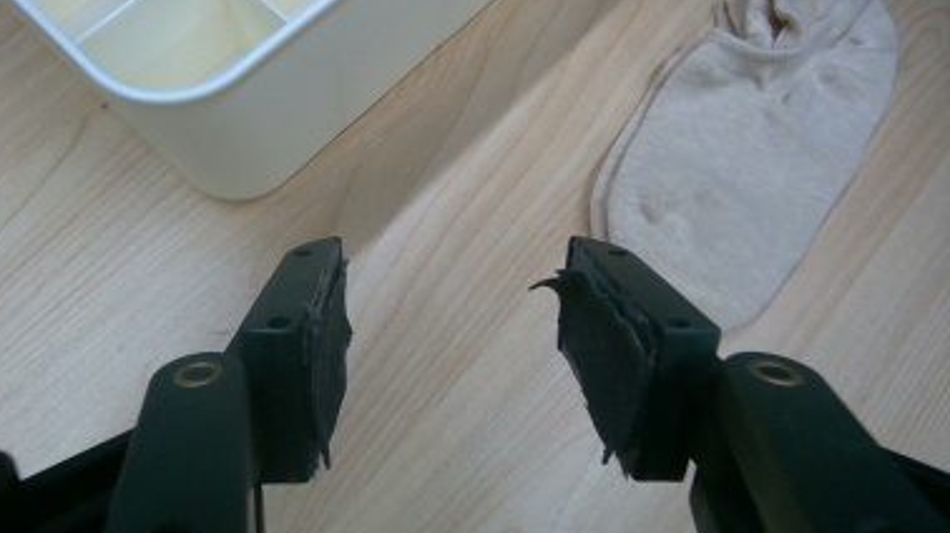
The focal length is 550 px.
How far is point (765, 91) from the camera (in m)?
0.237
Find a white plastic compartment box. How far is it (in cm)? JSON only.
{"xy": [237, 69], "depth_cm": 14.0}
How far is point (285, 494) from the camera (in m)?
0.184
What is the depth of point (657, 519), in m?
0.187
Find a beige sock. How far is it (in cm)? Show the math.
Location: (732, 157)
Endpoints: (665, 71), (841, 187)
Size in the image = √((841 − 665)² + (187 − 71)²) = 211 px
Real size ≈ 8.7 cm
Depth = focal length × real size / size in the image = 550 × 8.7 / 211 = 22.7 cm
